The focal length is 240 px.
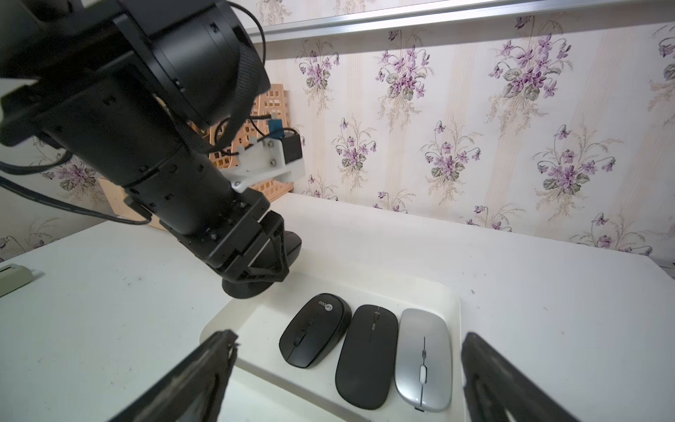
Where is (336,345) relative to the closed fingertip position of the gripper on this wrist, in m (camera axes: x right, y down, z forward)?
(-0.004, 0.106, 0.198)

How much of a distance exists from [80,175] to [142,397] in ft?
2.529

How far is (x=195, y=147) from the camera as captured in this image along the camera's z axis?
172mm

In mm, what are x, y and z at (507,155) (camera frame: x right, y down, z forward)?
(357, -108, 502)

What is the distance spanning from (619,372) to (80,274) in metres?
0.774

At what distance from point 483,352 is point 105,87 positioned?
0.716 ft

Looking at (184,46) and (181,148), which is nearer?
(184,46)

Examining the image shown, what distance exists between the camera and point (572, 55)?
412 mm

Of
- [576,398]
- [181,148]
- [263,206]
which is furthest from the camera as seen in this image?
[576,398]

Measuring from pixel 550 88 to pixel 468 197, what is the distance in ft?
0.775

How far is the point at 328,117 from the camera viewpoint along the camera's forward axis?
64.7cm

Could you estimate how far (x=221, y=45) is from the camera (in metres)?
0.152

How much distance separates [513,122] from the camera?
0.479 m

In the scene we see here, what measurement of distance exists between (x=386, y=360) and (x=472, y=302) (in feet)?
0.564

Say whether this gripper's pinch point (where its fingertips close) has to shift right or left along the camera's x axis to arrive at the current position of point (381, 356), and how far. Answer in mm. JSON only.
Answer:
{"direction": "right", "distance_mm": 46}

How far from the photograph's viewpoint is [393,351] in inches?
10.60

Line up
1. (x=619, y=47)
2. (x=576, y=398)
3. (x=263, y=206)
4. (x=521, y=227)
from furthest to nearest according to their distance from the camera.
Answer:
(x=521, y=227), (x=619, y=47), (x=576, y=398), (x=263, y=206)

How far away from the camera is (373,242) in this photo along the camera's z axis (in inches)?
19.15

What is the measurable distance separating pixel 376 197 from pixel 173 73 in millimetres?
566

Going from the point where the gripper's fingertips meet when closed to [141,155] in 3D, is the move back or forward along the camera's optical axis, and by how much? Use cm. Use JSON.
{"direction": "forward", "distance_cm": 5.9}

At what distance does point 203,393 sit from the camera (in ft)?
0.262

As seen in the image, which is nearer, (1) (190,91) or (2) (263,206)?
(1) (190,91)

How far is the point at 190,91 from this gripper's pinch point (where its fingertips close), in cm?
16.3

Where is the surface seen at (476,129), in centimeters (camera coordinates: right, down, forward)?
(29.5, -16.1, 50.9)

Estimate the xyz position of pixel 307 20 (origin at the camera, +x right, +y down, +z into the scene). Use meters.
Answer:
(-0.073, -0.401, 0.538)

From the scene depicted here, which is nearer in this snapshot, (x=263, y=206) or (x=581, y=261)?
(x=263, y=206)

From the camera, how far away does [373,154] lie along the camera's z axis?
0.631 m
